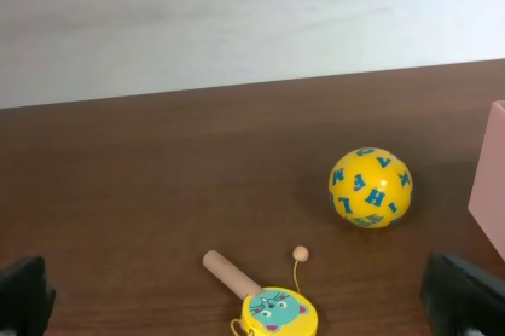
Not the length, the width: how wide is the yellow ball at (369, 184), in mm? Just the number.
67

What's the depth of the yellow ball at (369, 184) in this frame, in mm? Just the number.
314

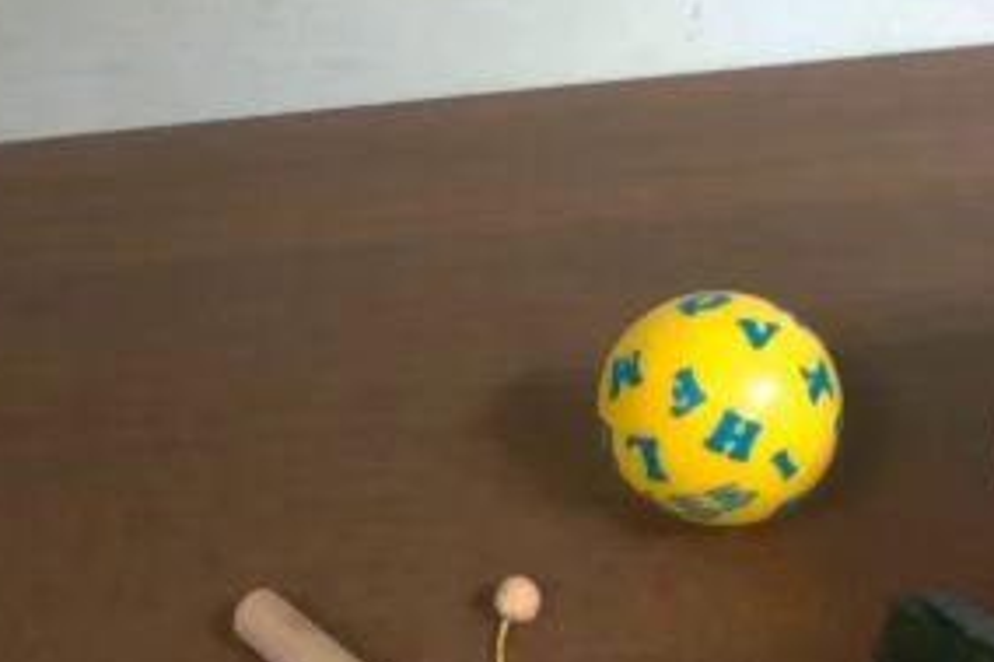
What's the depth of the yellow ball at (715, 394) in this frame, in mm? Just the number.
314

